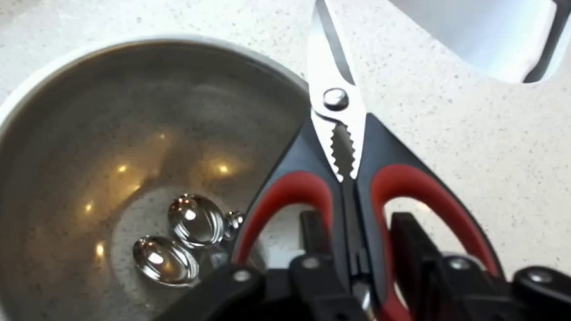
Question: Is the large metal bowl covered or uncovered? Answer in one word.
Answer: uncovered

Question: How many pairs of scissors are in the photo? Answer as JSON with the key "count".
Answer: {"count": 1}

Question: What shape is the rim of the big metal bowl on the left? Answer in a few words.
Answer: round, like a circle

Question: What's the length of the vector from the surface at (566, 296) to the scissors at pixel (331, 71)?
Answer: Roughly 114 mm

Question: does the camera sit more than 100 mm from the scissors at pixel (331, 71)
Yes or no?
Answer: Yes

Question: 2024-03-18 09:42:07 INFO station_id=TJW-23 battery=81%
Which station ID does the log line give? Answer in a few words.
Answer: TJW-23

